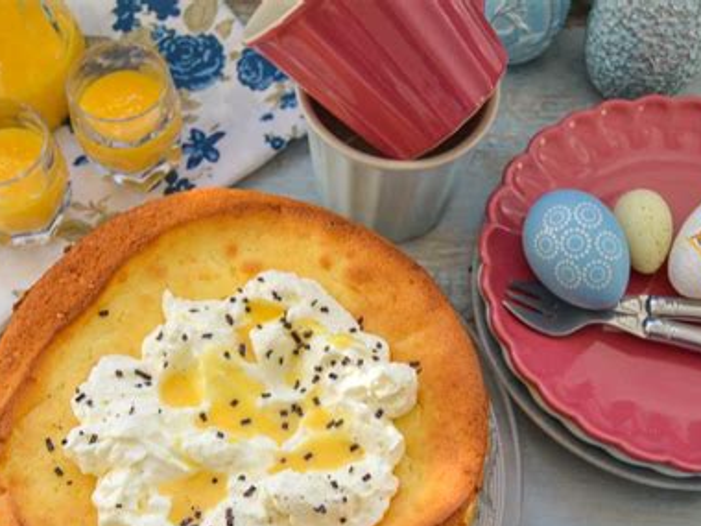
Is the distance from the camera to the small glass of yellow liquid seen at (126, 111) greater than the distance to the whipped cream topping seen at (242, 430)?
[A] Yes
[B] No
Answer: [A] Yes
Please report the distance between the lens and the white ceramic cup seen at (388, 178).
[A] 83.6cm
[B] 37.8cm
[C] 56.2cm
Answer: [A] 83.6cm
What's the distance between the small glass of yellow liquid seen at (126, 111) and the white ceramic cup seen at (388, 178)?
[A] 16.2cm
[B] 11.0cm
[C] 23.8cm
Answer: [A] 16.2cm
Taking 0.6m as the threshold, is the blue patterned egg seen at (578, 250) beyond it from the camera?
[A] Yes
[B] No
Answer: [A] Yes
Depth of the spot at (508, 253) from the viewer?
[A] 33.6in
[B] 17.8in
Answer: [A] 33.6in
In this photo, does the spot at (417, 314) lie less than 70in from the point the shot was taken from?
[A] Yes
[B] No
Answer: [A] Yes
